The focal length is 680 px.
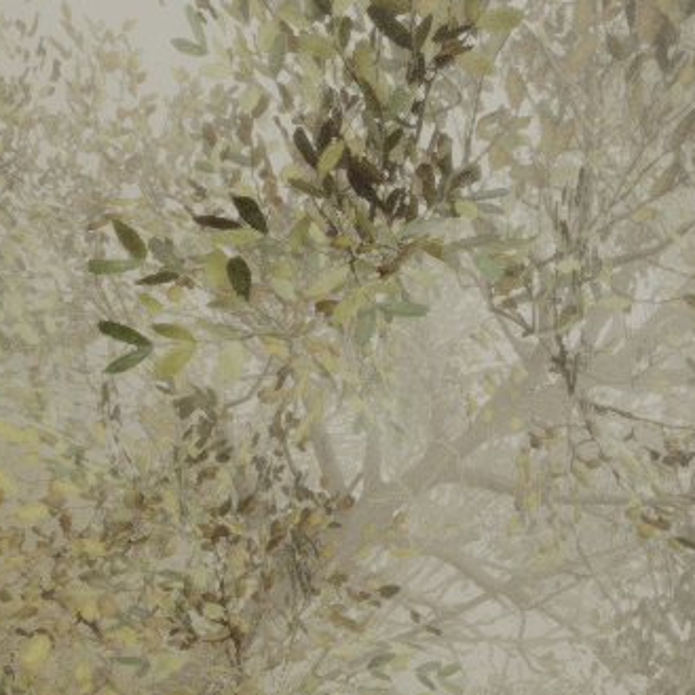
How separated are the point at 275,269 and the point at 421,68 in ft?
3.08

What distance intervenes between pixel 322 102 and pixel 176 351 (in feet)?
4.90

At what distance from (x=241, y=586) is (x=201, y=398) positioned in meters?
1.78

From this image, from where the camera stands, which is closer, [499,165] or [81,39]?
[499,165]

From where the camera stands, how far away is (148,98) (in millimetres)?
6710

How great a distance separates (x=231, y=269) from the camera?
264 centimetres

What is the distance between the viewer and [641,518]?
8.67 feet

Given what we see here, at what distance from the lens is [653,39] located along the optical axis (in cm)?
368

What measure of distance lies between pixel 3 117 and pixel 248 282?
5.50 m

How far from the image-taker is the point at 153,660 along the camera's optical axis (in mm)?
9678

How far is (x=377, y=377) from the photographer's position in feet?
13.2

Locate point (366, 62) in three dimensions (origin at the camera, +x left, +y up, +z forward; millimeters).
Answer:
(-98, 1062, 2716)

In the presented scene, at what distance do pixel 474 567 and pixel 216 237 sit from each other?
266 inches

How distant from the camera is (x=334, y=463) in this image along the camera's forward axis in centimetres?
825

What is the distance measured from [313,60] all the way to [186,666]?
671cm

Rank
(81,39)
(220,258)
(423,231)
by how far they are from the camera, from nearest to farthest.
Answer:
(423,231) < (220,258) < (81,39)

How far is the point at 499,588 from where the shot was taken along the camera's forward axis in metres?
7.83

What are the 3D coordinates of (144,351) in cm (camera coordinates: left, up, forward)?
(72, -3, 262)

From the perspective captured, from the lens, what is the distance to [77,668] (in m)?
2.94

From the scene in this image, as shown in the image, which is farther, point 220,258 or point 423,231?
point 220,258

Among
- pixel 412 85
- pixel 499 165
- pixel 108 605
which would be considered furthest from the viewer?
pixel 499 165

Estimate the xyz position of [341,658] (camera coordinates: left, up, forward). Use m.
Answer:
(0.03, -2.05, 4.29)
